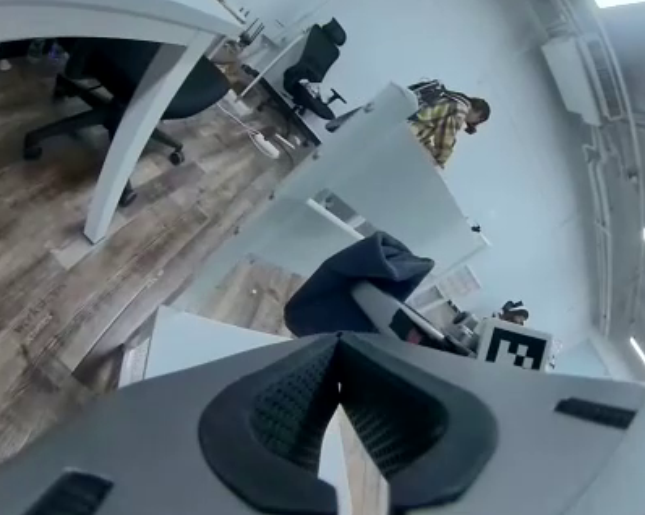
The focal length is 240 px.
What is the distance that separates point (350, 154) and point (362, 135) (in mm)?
20

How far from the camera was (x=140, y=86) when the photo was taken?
12.15 inches

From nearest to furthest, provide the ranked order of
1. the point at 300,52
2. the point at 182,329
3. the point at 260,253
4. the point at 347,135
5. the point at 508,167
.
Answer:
1. the point at 347,135
2. the point at 260,253
3. the point at 182,329
4. the point at 300,52
5. the point at 508,167

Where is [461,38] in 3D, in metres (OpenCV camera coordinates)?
(1.413, -2.204, 1.659)

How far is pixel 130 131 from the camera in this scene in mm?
363

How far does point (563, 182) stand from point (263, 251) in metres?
3.970

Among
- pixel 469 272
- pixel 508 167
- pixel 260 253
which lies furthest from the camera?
pixel 508 167

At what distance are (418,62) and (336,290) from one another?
2777mm

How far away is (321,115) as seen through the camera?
205.6 centimetres

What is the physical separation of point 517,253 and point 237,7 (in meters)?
4.378

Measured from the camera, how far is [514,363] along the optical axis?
156mm

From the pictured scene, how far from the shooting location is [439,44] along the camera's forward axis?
5.740ft

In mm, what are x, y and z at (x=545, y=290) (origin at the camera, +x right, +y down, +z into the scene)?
(3818, 716, 3341)

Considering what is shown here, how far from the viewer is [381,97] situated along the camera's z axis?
0.169 m

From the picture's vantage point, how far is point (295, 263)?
1.007 feet

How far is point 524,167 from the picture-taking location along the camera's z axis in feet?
7.641

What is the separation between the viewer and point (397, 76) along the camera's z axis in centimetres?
202.3

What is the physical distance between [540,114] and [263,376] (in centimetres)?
355.6

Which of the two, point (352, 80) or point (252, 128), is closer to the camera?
point (252, 128)

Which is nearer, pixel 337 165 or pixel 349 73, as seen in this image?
pixel 337 165

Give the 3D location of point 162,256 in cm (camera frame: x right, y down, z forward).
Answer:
(-54.6, 1.0, 76.9)

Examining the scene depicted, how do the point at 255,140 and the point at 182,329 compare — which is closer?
the point at 182,329

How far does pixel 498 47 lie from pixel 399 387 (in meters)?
3.252
